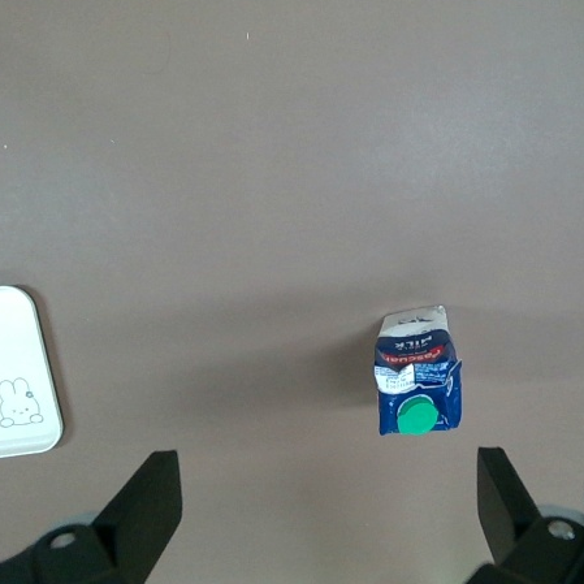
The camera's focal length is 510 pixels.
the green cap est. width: 3.2 cm.
